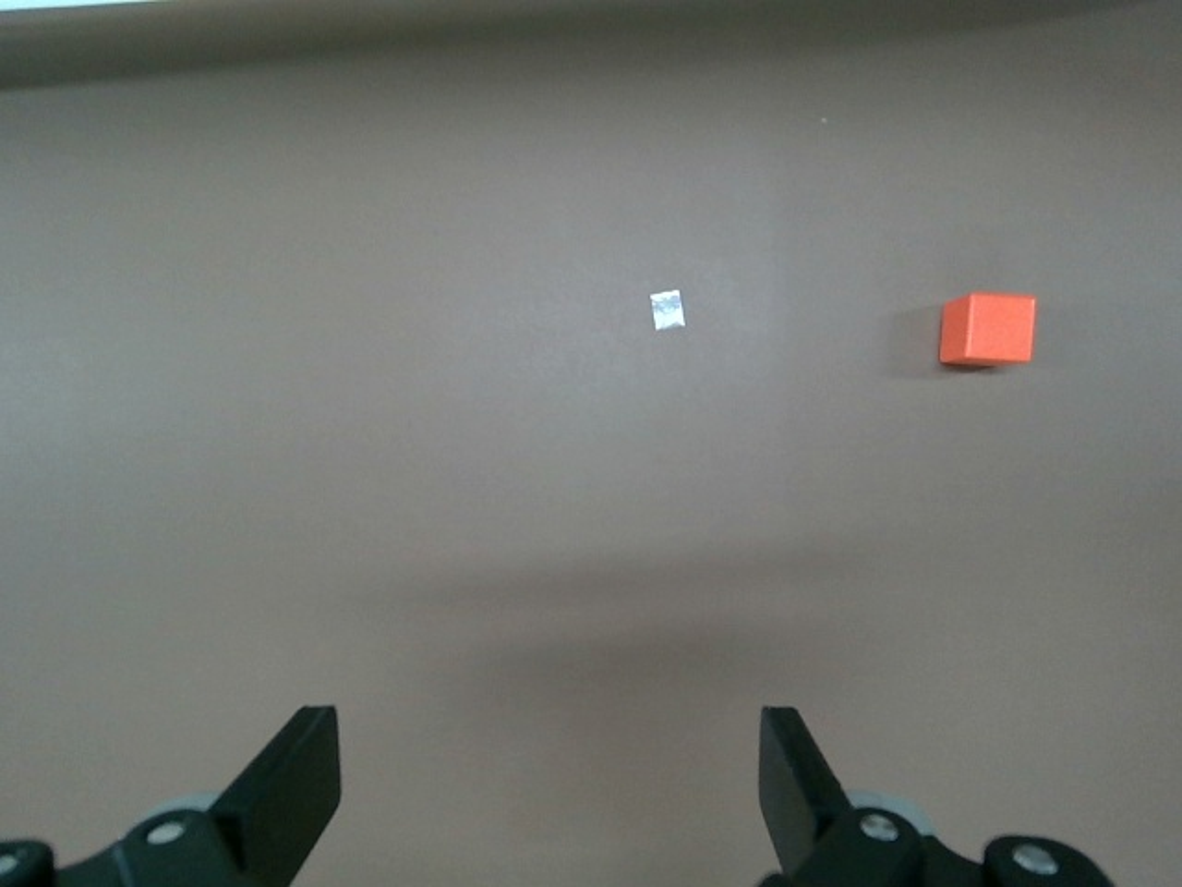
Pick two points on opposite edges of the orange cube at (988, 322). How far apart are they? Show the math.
Real size ~ 5.3 cm
Opposite edges: (988, 292), (988, 364)
Size in the image = 364 - 292 = 72 px
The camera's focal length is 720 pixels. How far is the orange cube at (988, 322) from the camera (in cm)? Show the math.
Distance from the camera = focal length * real size / size in the image = 720 * 5.3 / 72 = 53.0 cm
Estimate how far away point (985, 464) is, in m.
0.585
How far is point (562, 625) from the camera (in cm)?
60.8
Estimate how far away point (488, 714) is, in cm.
61.4
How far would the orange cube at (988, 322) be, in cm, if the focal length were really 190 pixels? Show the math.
Distance from the camera = focal length * real size / size in the image = 190 * 5.3 / 72 = 14.0 cm
